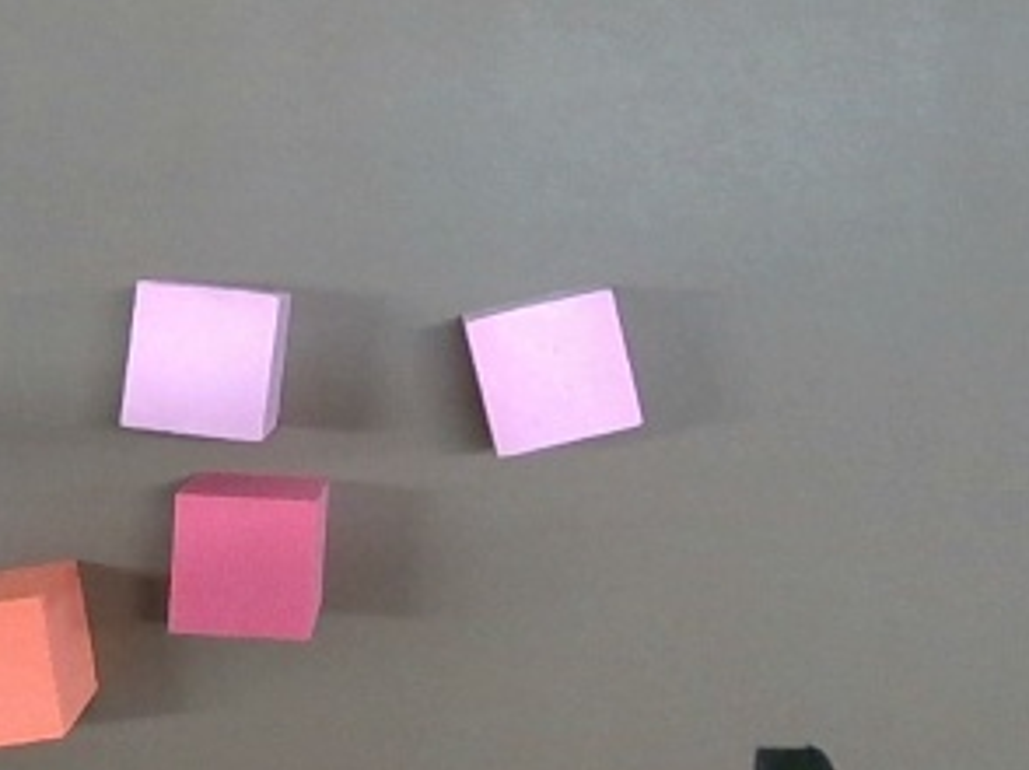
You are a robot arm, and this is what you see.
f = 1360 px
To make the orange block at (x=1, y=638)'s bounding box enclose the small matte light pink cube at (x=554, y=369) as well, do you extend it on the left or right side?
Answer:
right
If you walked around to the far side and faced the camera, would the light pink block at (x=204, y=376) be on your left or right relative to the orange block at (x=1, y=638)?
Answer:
left
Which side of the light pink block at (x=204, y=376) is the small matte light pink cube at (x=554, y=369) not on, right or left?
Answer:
left
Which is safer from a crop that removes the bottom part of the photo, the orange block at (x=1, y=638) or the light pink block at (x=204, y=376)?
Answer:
the light pink block
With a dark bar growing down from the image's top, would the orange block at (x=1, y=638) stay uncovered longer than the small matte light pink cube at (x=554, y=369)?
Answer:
yes
